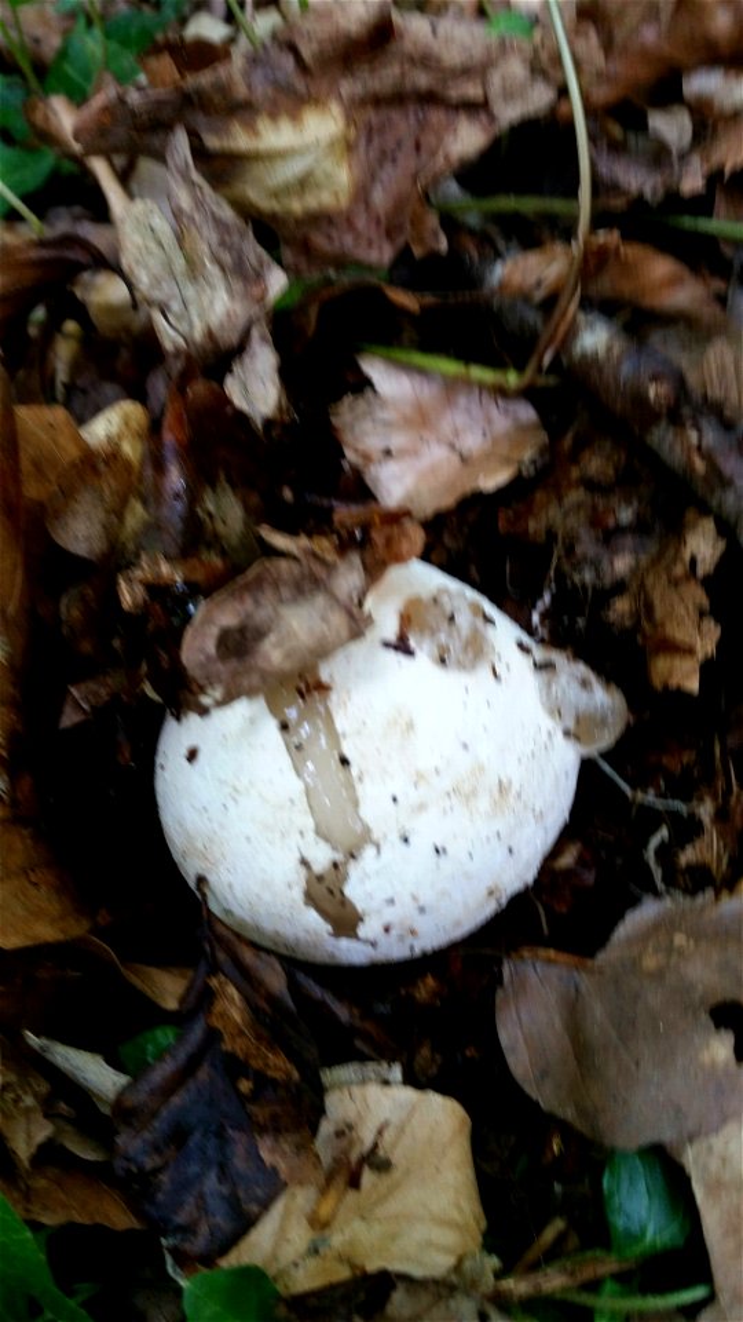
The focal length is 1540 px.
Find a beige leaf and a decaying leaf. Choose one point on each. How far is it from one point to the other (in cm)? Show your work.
Beige leaf: pixel (381, 1202), depth ≈ 18.4 cm
Decaying leaf: pixel (222, 1106), depth ≈ 18.6 cm
Gap in the image plane ≈ 2.2 cm
Depth gap = 18.6 - 18.4 = 0.2 cm
Total distance = sqrt(gap in the image plane^2 + depth gap^2) = sqrt(2.2^2 + 0.2^2) = 2.2 cm
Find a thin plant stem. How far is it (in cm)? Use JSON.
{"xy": [454, 368], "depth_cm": 19.4}
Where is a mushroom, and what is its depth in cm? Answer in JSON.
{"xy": [387, 780], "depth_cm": 17.5}
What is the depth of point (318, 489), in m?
0.196
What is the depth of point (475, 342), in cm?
20.1
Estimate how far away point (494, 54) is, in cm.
19.4
